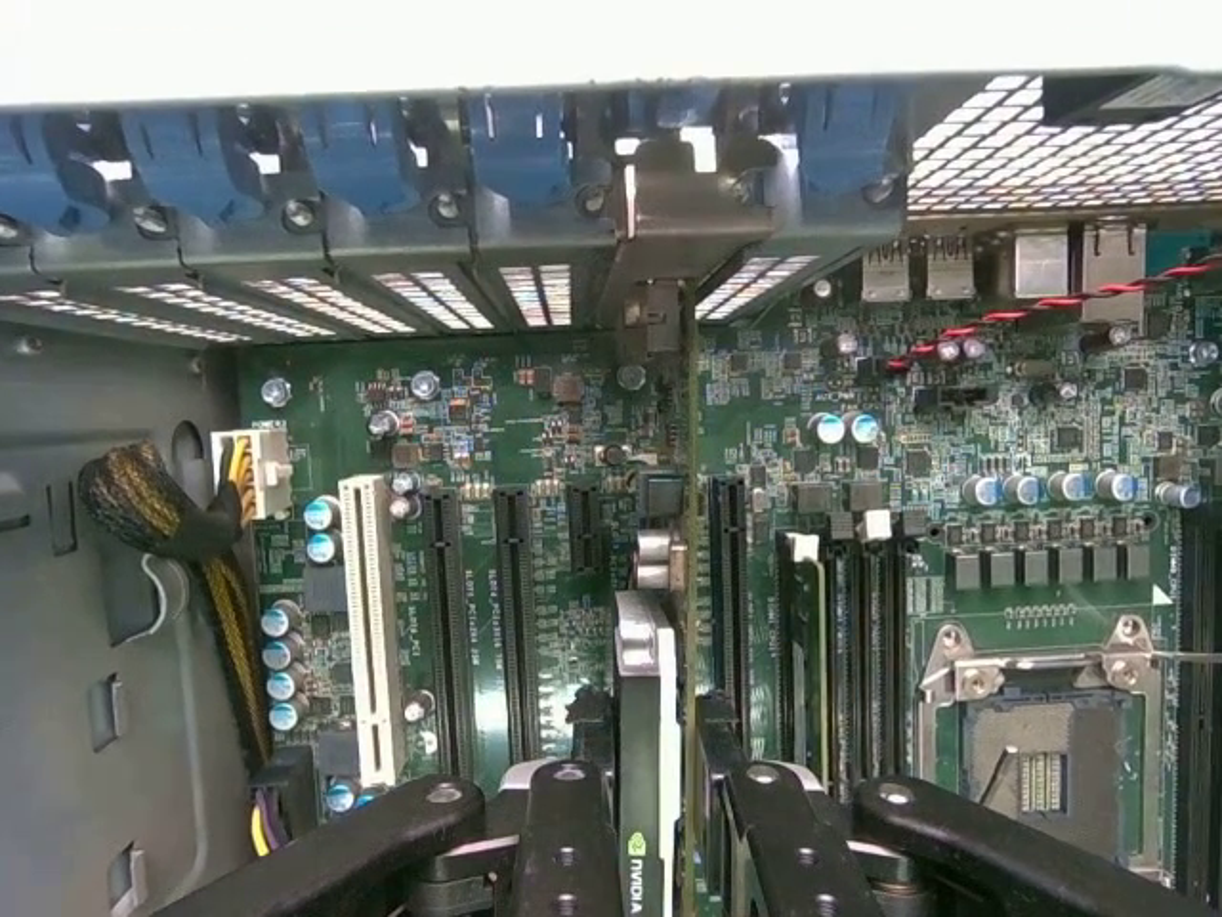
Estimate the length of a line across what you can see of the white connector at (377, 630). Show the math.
True size ≈ 1.2 cm
Edge pixels: (349, 632), (395, 629)
Size in pixels = √((395 - 349)² + (632 - 629)²) = 46 px
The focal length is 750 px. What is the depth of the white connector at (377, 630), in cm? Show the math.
Distance from the camera = focal length × true size / size in pixels = 750 × 1.2 / 46 = 19.6 cm
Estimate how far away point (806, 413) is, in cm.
21.9
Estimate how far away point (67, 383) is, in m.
0.150
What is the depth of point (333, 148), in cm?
9.1
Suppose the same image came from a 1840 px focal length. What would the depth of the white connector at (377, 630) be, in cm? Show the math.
Distance from the camera = focal length × true size / size in pixels = 1840 × 1.2 / 46 = 48.0 cm
